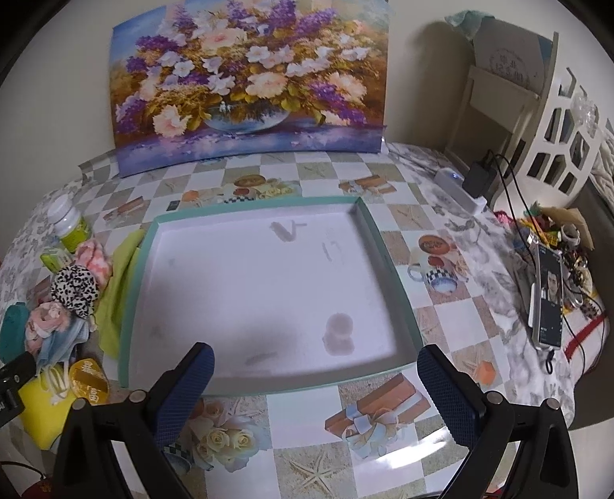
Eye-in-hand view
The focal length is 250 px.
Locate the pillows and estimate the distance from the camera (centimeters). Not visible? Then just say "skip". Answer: skip
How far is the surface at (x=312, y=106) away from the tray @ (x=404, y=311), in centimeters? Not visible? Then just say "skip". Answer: Around 40.4 cm
